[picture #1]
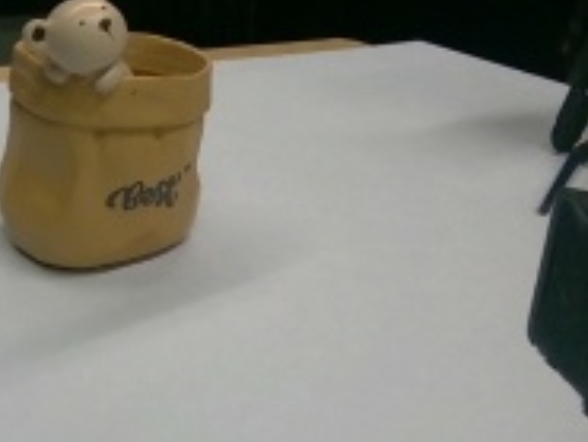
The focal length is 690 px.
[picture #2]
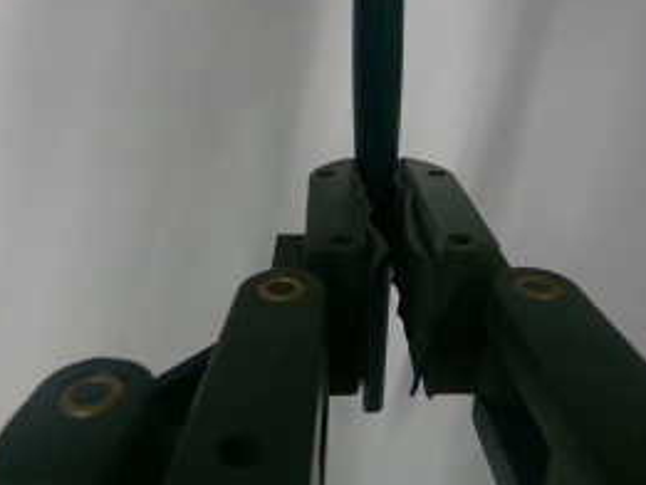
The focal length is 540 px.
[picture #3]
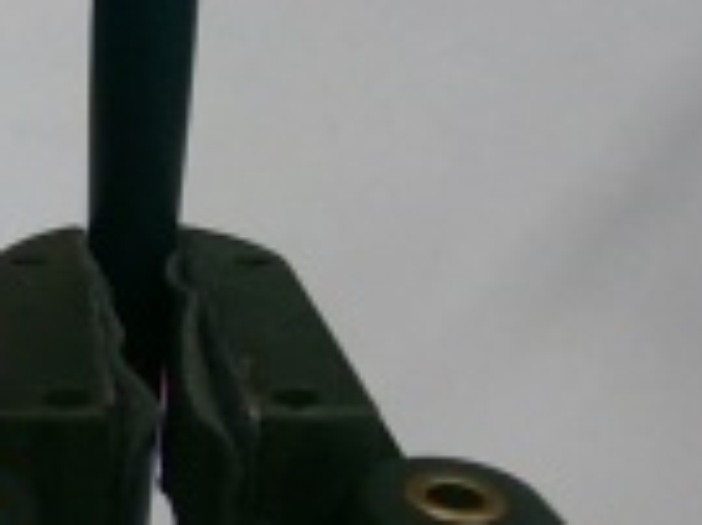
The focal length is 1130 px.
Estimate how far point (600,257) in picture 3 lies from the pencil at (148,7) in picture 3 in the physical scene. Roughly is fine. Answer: 264 millimeters
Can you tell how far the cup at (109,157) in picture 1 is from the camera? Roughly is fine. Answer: 245 millimeters
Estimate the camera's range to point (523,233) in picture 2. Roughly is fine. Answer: 152 millimeters
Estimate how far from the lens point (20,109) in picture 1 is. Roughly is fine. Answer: 245 millimeters
